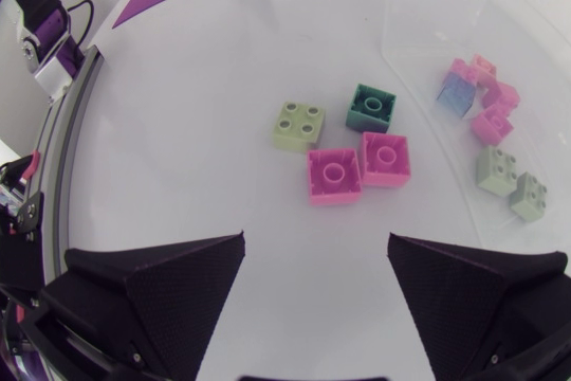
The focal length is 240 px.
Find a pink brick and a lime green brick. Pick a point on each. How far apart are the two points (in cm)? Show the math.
Pink brick: pixel (334, 184), depth ≈ 14.5 cm
Lime green brick: pixel (297, 131), depth ≈ 16.1 cm
Gap in the image plane ≈ 4.3 cm
Depth gap = 16.1 - 14.5 = 1.6 cm
Distance = √(gap in the image plane² + depth gap²) = √(4.3² + 1.6²) = 4.6 cm
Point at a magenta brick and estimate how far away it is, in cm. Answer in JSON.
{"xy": [492, 127], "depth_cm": 16.4}
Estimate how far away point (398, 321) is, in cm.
12.9
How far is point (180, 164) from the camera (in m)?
0.17
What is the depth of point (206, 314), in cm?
6.7
